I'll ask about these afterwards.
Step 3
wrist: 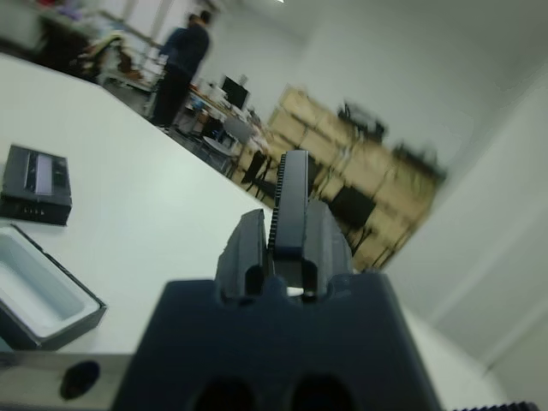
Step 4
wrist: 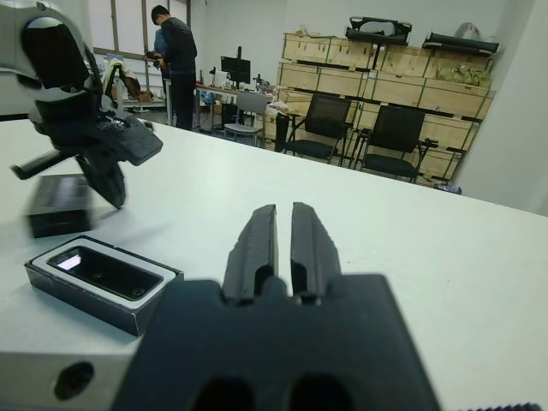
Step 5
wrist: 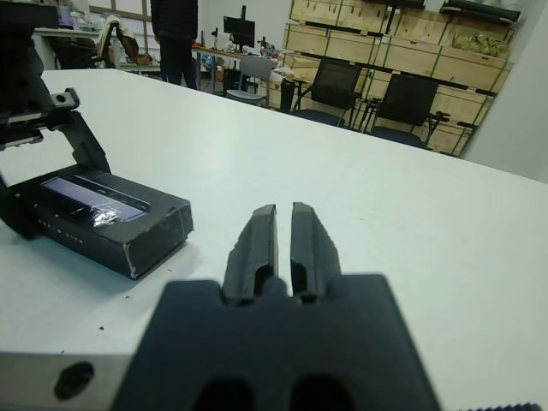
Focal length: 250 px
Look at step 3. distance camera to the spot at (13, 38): 2.20 m
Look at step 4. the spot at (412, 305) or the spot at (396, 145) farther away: the spot at (396, 145)
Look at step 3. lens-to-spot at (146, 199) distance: 0.39 m
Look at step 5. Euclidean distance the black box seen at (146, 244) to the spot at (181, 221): 0.03 m
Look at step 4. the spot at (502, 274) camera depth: 0.31 m
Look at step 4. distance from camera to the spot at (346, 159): 2.99 m
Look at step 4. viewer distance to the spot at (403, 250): 0.33 m
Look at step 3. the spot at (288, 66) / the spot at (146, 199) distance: 4.32 m
